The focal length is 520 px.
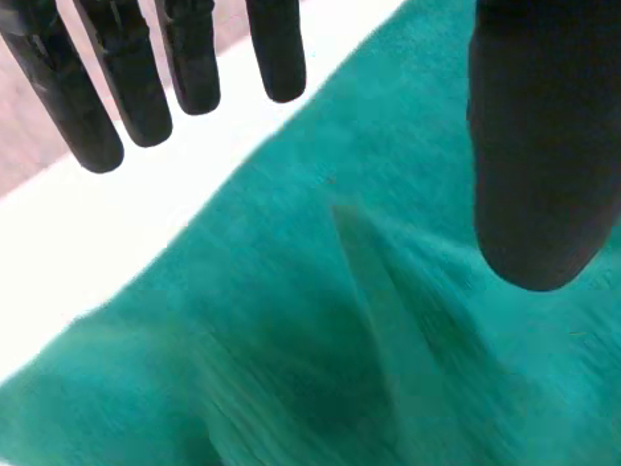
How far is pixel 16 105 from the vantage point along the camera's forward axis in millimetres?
604

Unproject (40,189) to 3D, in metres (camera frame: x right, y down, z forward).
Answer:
(-0.320, -0.051, 0.592)

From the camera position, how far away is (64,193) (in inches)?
21.75

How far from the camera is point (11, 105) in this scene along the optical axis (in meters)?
0.602

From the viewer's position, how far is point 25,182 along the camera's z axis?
638 millimetres

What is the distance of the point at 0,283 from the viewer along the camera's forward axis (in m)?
0.446

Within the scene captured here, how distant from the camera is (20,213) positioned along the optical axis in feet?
1.842

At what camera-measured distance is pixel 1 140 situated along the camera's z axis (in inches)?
23.98

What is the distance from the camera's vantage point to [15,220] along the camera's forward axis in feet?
1.801

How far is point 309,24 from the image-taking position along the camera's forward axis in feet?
2.142
